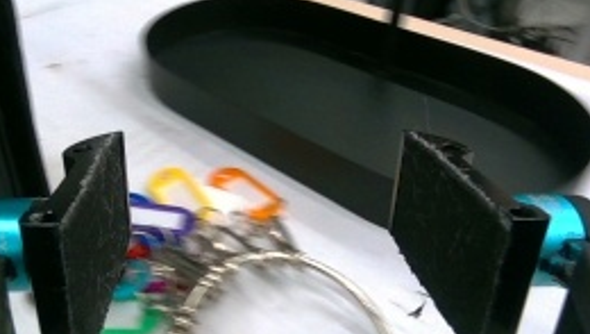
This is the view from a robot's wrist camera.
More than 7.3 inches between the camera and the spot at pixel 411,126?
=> Yes
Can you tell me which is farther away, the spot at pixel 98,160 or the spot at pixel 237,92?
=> The spot at pixel 237,92
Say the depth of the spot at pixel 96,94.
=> Roughly 13.0 inches
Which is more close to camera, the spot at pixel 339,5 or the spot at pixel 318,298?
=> The spot at pixel 318,298
